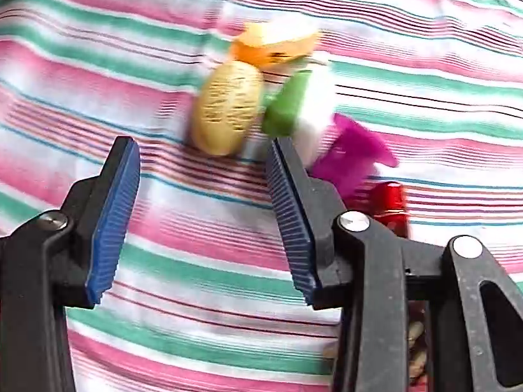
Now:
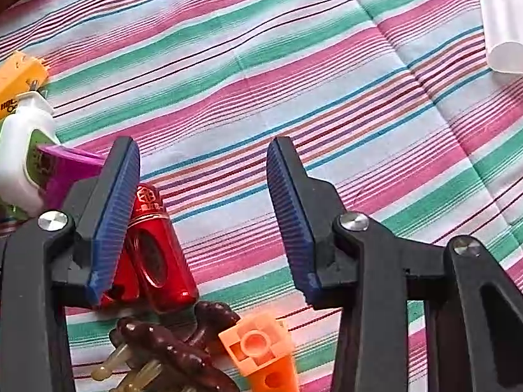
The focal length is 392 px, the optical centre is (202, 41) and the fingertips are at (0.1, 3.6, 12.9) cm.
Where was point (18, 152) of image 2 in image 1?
[324, 111]
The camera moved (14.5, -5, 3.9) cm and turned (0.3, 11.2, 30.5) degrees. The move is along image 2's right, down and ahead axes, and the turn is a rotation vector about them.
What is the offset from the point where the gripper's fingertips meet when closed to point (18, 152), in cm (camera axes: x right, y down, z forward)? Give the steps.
Same point in image 1: (324, 111)
Lens distortion: too large to triangulate
Depth by eye ≈ 19.6 cm
Right of the camera ≈ -10.3 cm
Down from the camera ≈ 6.2 cm
Offset = (right, down, depth) − fingertips = (-10.3, 6.2, 19.6) − (0.1, 3.6, 12.9) = (-10.4, 2.6, 6.7) cm
If I closed now, would that point be between the fingertips? no
